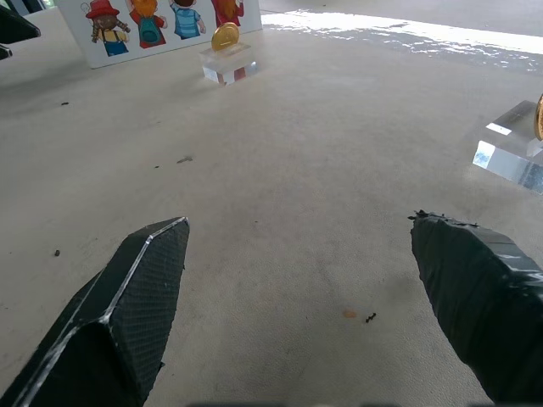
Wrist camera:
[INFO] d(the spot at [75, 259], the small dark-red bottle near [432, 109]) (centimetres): No small dark-red bottle in view.
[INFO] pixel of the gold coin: [225, 36]
